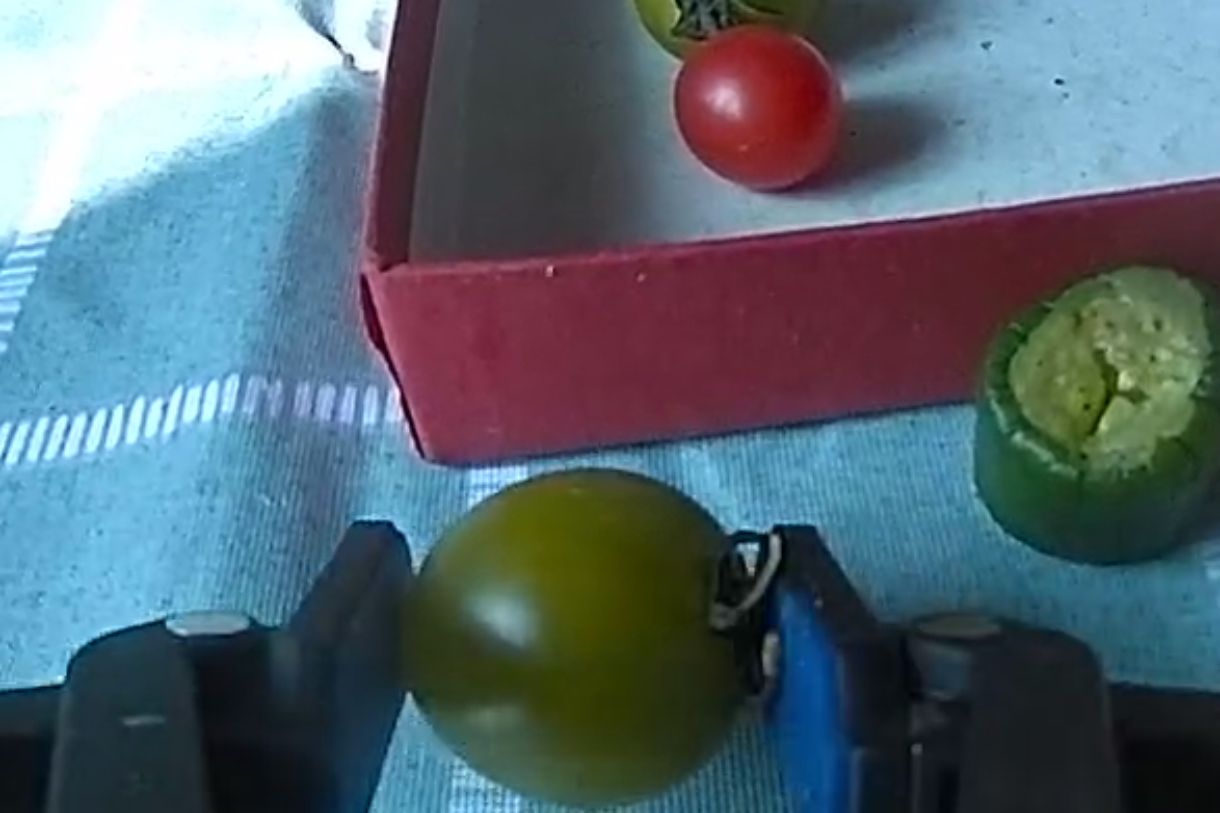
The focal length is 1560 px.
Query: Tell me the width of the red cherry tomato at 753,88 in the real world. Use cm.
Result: Approximately 2.6 cm.
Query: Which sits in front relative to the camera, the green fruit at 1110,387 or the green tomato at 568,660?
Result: The green tomato is the nearer one.
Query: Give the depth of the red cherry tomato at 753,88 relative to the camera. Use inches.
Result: Close to 9.3 in.
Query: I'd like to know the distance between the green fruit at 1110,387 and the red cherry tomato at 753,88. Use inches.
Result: The distance is about 3.3 in.
